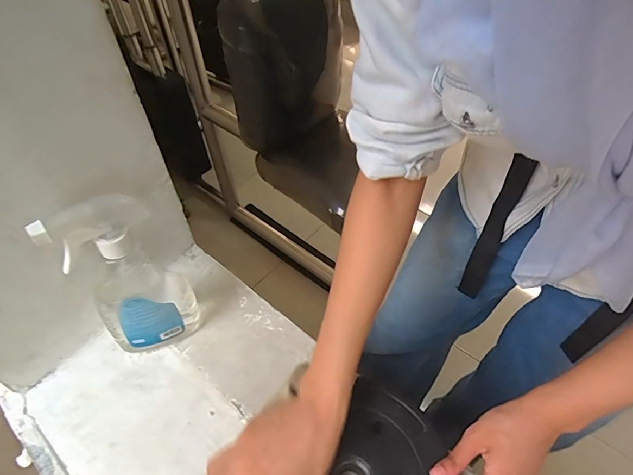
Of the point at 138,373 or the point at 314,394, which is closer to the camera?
the point at 314,394

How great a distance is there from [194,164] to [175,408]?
135.5 cm

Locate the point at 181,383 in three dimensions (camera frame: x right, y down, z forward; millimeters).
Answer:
(-156, 169, 461)

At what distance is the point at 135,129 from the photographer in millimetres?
431

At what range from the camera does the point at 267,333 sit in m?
0.502

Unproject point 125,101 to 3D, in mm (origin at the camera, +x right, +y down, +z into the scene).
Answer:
(-195, -139, 406)

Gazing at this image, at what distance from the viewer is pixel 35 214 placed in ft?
1.271

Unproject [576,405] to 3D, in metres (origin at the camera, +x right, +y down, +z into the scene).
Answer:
(0.213, 0.137, 0.327)

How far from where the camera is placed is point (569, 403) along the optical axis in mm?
330

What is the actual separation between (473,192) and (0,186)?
1.607 ft

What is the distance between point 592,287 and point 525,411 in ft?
0.531

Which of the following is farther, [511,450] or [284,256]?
[284,256]

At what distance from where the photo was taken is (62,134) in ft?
1.216

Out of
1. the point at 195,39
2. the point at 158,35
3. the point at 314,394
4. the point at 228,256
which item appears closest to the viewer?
the point at 314,394

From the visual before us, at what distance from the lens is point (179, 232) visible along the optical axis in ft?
1.819

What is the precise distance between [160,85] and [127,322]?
111.7cm

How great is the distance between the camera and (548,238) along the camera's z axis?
39.2 cm

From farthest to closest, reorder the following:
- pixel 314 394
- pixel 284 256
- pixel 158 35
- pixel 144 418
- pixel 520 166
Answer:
pixel 158 35 → pixel 284 256 → pixel 144 418 → pixel 520 166 → pixel 314 394

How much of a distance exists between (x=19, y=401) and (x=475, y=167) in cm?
59.5

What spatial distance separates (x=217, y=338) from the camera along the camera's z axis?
1.626 feet

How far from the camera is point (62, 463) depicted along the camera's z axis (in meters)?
0.412

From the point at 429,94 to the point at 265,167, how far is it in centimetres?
61.2

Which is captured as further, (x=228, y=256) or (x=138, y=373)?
(x=228, y=256)
